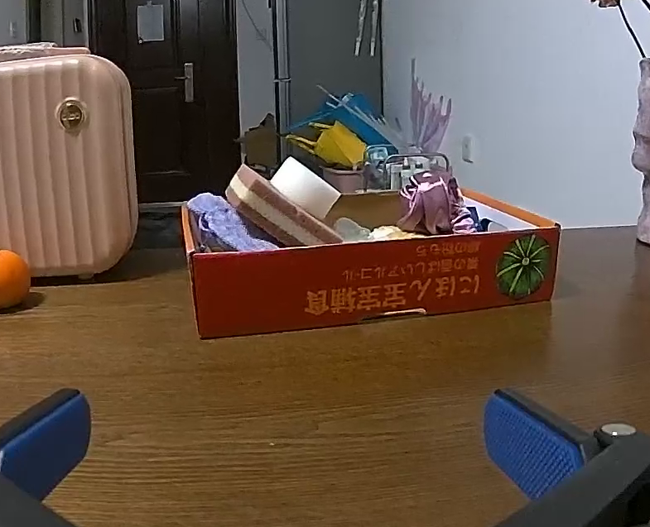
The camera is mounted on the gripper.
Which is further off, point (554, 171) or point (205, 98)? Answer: point (205, 98)
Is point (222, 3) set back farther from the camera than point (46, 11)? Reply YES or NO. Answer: YES
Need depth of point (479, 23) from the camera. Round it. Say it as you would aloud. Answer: six feet
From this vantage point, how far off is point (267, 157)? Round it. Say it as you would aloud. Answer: fifteen feet
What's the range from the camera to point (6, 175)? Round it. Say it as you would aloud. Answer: two feet
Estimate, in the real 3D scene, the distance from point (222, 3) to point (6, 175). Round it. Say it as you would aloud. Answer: fifteen feet
